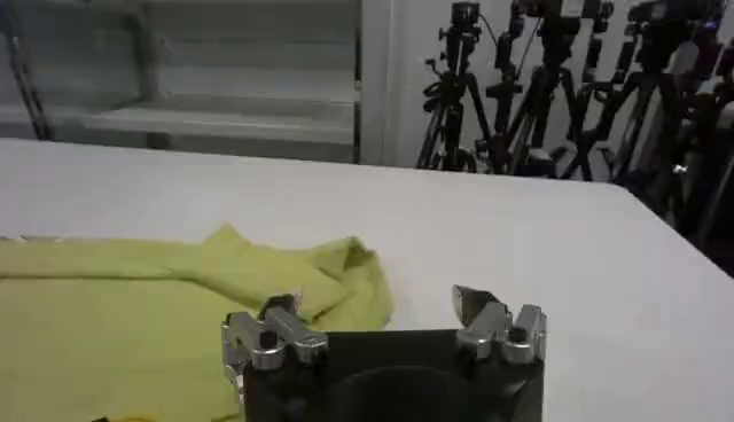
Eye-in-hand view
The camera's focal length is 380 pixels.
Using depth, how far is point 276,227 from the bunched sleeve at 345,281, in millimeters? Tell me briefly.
approx 133 mm

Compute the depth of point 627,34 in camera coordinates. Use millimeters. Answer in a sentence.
That's 1136 mm.

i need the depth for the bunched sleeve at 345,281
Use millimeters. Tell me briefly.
Somewhere near 337 mm.

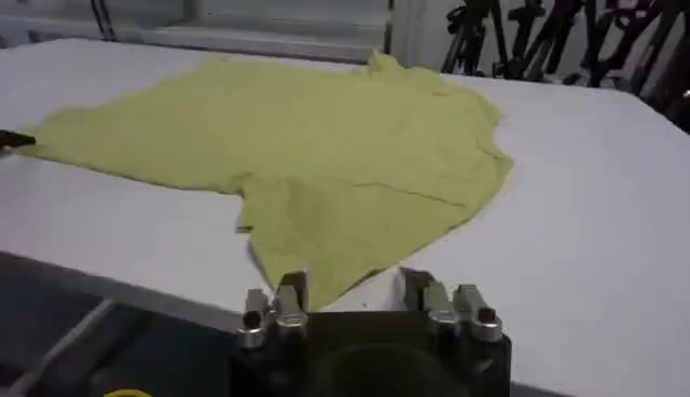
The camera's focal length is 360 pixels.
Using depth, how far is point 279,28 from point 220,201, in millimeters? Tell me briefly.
approx 1241 mm

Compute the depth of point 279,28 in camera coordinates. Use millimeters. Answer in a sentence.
That's 1345 mm.

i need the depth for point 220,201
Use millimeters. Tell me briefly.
Somewhere near 309 mm.

